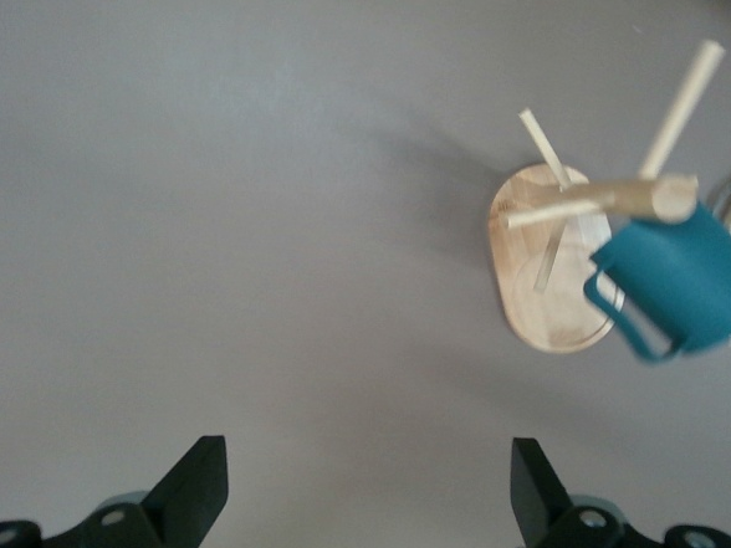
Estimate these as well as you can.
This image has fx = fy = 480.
Tell me how far the end effector's fingertips are from the cup at <689, 277>. 249 millimeters
